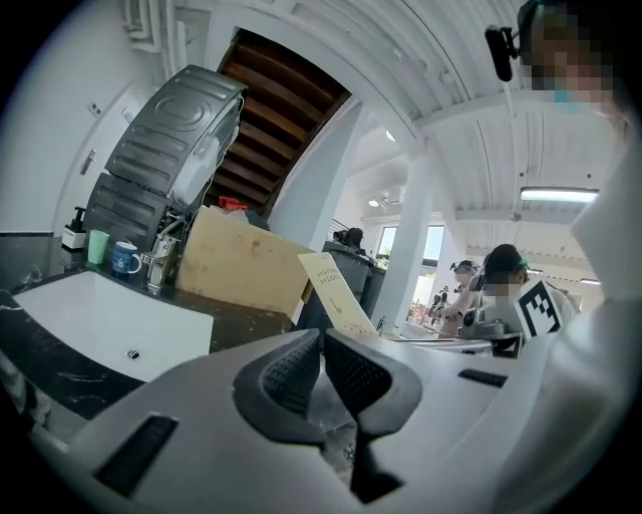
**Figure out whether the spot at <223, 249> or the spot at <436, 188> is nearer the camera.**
spot at <223, 249>

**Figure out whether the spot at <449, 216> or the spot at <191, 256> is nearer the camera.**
spot at <191, 256>

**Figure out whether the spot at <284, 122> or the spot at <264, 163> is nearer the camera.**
spot at <284, 122>

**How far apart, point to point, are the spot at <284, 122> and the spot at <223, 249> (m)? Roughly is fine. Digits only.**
1.6

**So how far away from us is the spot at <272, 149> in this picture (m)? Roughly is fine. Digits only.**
1.5

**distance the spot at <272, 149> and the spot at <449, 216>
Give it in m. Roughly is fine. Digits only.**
2.9

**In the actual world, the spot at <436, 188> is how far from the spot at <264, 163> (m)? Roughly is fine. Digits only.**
2.3

